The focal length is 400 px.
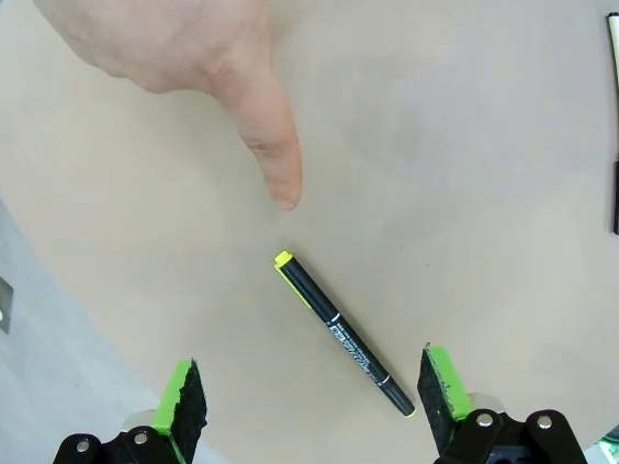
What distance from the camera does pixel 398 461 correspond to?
0.249m

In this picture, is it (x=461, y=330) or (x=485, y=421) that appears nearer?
(x=485, y=421)

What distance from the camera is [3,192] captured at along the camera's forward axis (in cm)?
25.1

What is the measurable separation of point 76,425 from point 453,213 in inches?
74.63

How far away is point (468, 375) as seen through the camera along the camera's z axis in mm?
230

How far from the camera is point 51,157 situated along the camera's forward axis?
0.238 meters

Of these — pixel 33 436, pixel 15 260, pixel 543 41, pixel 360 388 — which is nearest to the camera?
pixel 543 41

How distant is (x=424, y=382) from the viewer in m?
0.137

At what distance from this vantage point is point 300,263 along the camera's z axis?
22.9cm

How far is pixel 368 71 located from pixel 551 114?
4.27 inches

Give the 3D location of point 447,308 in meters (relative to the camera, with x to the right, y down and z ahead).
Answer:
(0.082, 0.045, 0.222)

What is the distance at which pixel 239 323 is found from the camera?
24.2 cm

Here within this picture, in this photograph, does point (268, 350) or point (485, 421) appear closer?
point (485, 421)

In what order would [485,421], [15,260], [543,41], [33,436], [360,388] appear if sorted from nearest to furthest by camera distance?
[485,421], [543,41], [360,388], [15,260], [33,436]

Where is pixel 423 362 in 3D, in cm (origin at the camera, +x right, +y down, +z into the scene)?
(4.3, 4.9, 13.9)

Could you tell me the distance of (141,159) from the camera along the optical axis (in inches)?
9.01

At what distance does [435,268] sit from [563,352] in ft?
0.374

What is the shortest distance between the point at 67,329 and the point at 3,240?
0.467 meters

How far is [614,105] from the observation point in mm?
182

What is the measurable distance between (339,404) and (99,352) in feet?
4.548

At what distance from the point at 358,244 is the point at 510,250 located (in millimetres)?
90

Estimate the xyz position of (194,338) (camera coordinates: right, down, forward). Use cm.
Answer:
(-7.6, 7.1, 25.0)

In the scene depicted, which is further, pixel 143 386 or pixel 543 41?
pixel 143 386
